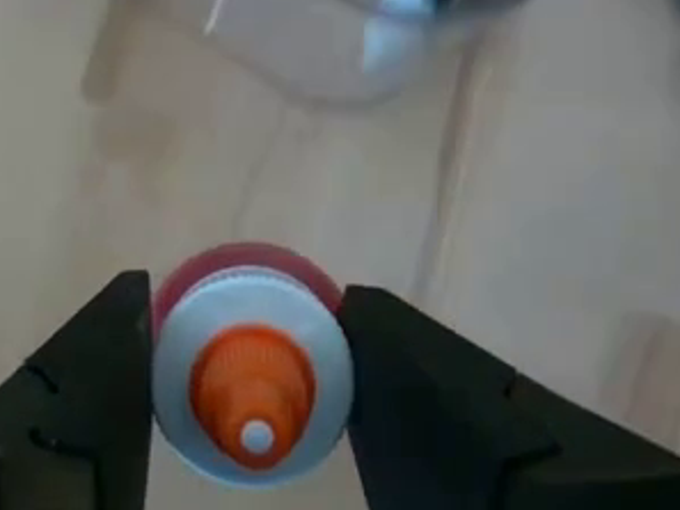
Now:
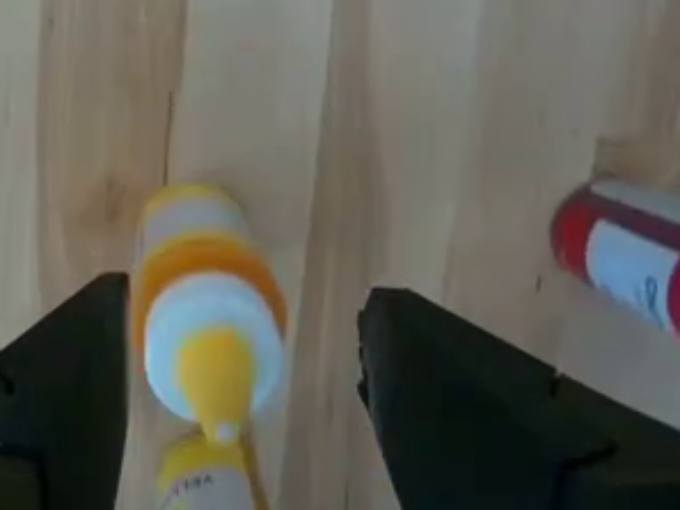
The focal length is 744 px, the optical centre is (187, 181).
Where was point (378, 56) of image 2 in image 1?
out of view
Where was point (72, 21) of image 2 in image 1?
out of view
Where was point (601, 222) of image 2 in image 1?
out of view
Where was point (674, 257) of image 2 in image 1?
out of view
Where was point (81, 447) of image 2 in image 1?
on the gripper
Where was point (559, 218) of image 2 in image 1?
out of view
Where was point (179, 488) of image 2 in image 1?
out of view
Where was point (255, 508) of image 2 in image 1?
out of view
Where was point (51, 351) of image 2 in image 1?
on the gripper
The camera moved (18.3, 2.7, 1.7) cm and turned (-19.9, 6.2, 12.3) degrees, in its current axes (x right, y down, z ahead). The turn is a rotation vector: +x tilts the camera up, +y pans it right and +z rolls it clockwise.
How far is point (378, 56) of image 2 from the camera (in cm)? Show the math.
Same point in image 1: out of view, so can't triangulate
Depth by eye ≈ 22.7 cm
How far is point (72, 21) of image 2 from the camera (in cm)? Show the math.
Same point in image 1: out of view, so can't triangulate
Depth by eye ≈ 22.1 cm
